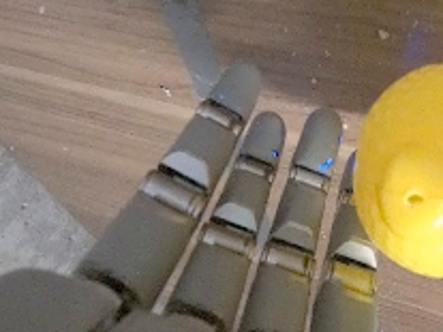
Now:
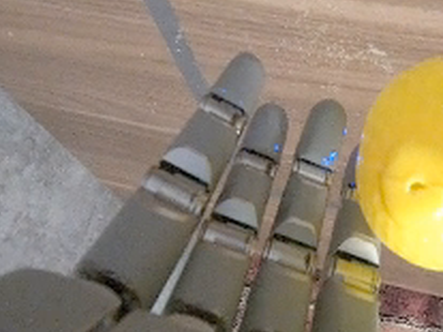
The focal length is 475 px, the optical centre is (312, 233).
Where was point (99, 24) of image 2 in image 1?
[162, 153]
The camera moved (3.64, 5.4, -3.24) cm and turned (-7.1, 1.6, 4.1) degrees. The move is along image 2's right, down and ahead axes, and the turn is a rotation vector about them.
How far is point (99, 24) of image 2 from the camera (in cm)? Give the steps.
Match in image 1: (162, 153)
Lens distortion: small, but non-square pixels can throw off triangulation
Depth ≈ 32.0 cm
